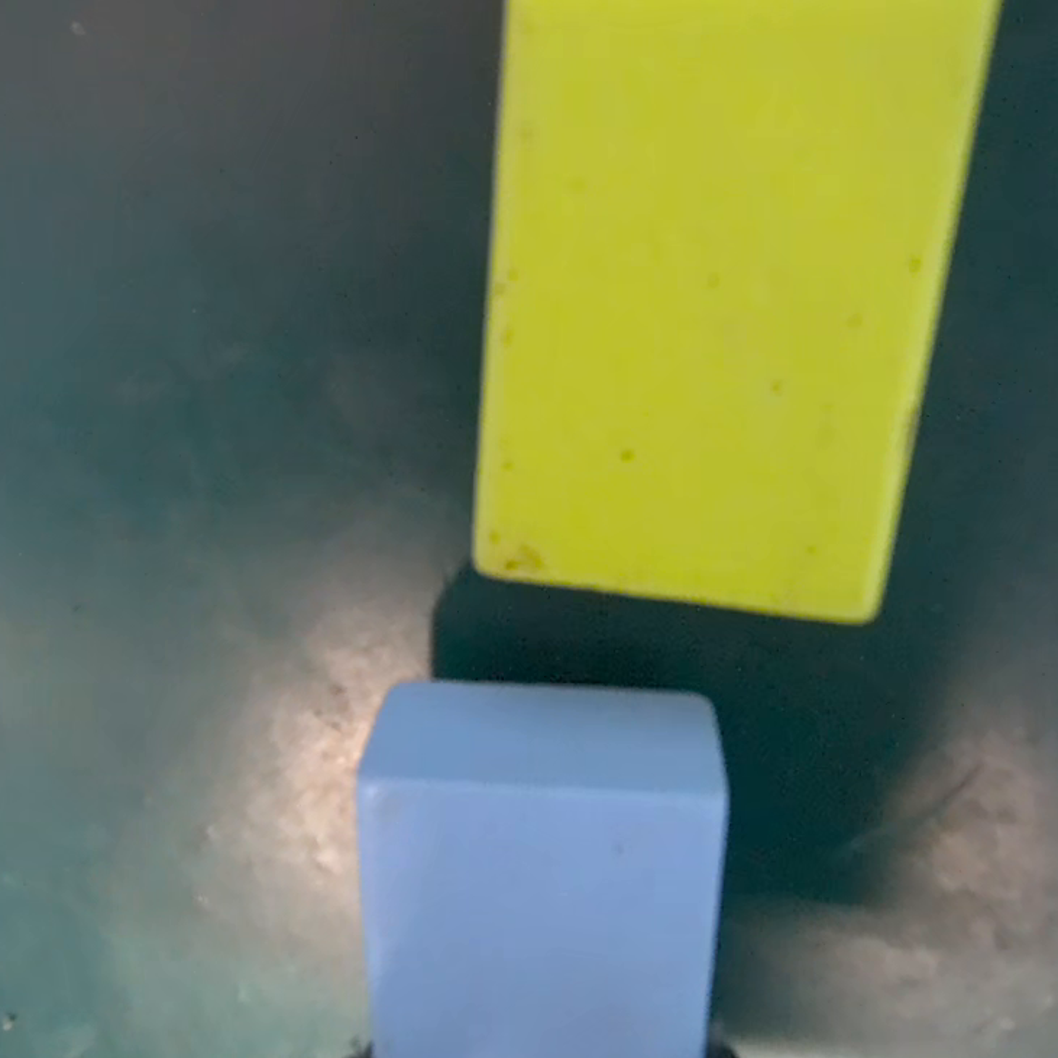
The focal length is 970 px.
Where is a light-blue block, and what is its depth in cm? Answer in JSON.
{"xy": [539, 796], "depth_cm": 7.5}
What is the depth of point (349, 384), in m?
0.086
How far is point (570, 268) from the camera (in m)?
0.066
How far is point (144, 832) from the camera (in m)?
0.104
